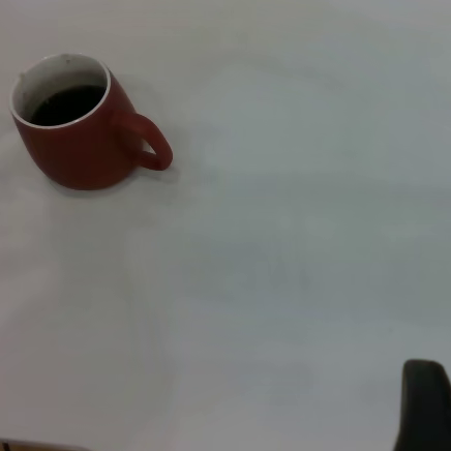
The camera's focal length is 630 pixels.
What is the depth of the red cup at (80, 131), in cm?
53.5
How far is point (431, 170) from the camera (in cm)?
57.1
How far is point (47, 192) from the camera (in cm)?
55.7
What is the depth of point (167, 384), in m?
0.478
